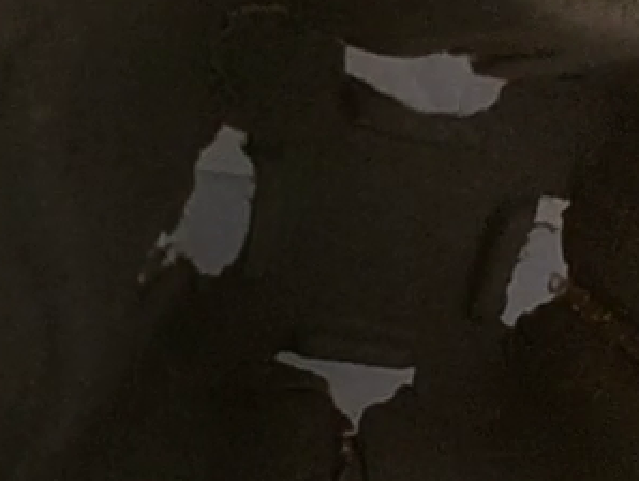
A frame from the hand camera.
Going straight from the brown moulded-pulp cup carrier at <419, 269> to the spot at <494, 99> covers 32 mm.
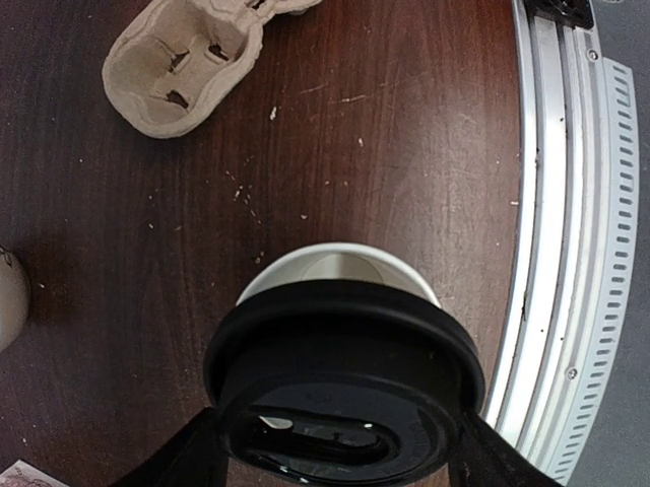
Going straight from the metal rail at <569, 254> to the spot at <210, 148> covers 284 mm.
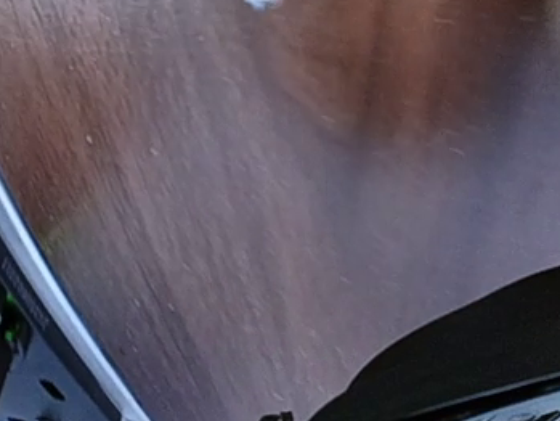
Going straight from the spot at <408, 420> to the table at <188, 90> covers 83 mm.
